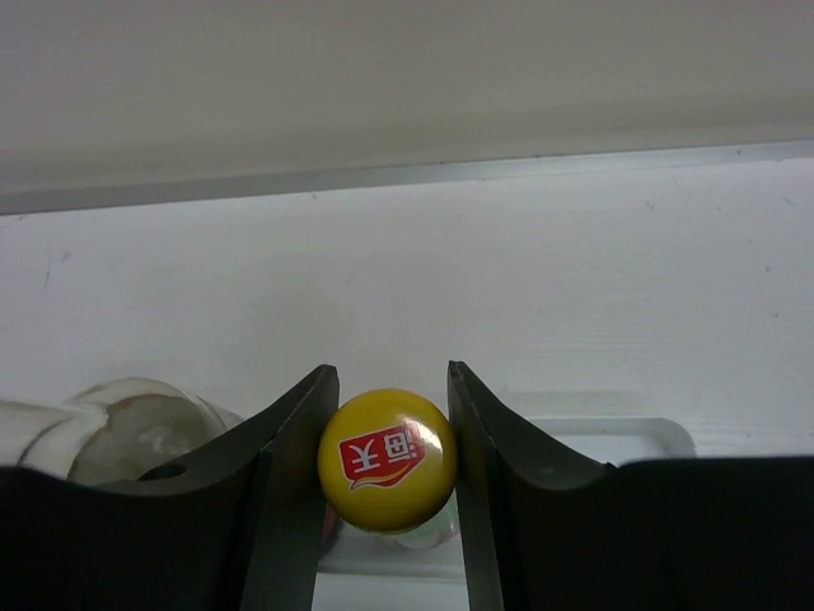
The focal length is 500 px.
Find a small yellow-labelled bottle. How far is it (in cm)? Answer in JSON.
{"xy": [388, 455], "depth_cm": 10.1}
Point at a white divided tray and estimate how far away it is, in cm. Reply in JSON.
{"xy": [608, 439], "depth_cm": 29.0}
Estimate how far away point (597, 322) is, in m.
0.323
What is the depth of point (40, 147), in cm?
42.4
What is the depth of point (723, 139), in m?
0.380
